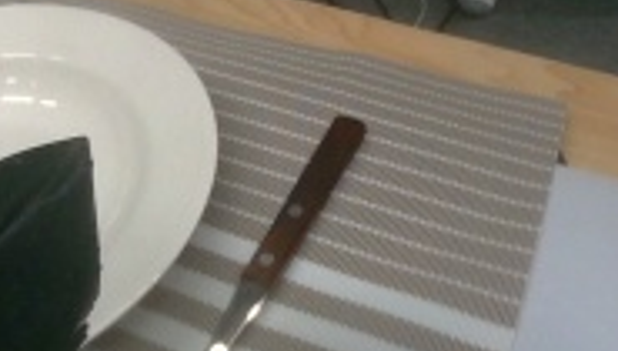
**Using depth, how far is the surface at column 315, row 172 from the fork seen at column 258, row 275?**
It's about 0.057 m.

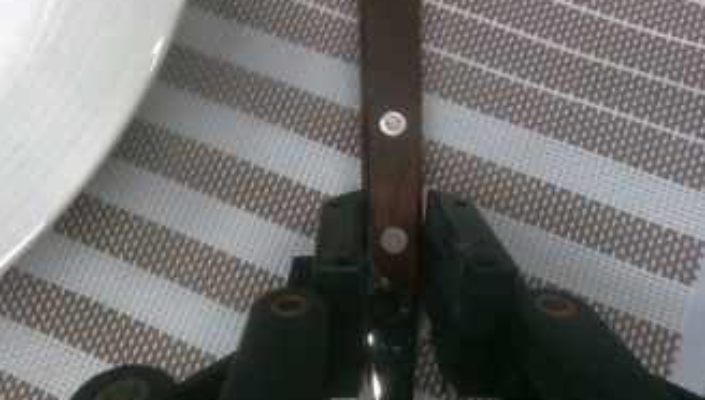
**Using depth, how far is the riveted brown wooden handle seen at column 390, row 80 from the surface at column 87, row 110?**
It's about 0.057 m.

